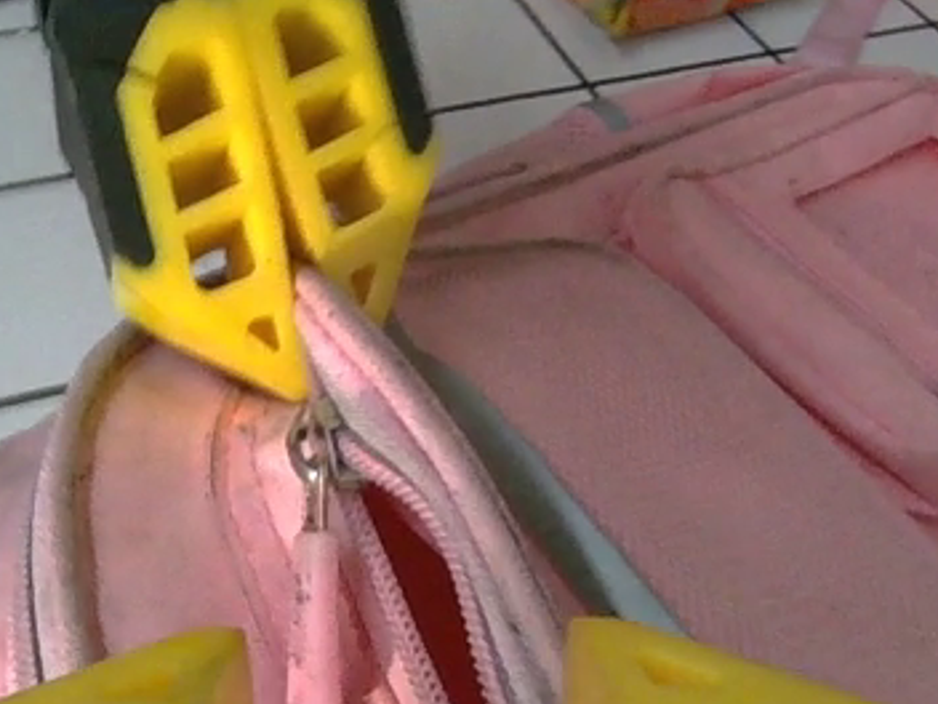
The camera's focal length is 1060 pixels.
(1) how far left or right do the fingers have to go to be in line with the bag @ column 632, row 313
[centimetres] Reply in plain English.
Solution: It's 5.4 centimeters to the right.
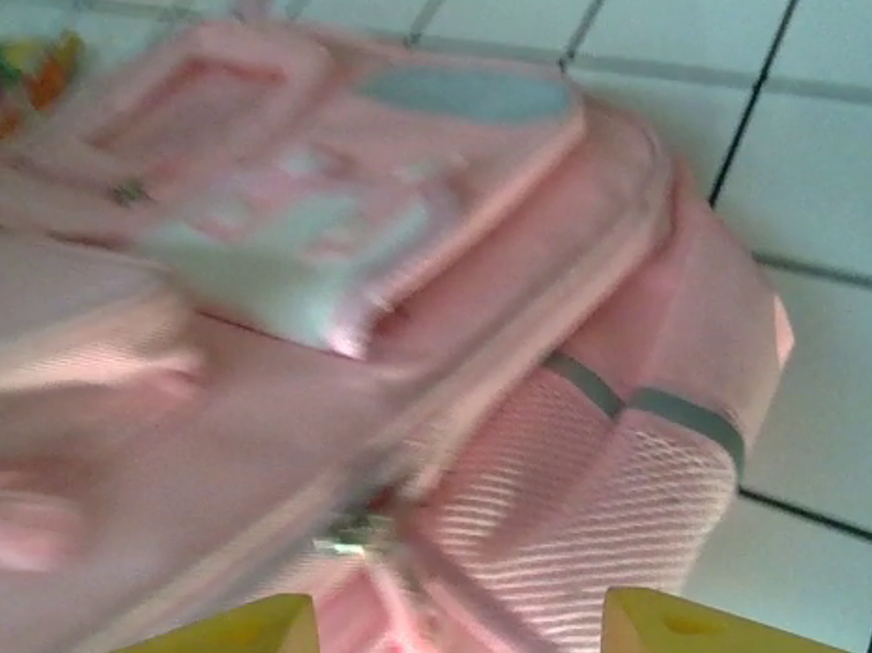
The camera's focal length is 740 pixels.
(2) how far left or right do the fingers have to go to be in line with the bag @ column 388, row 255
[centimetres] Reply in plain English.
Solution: It's 1.6 centimeters to the left.
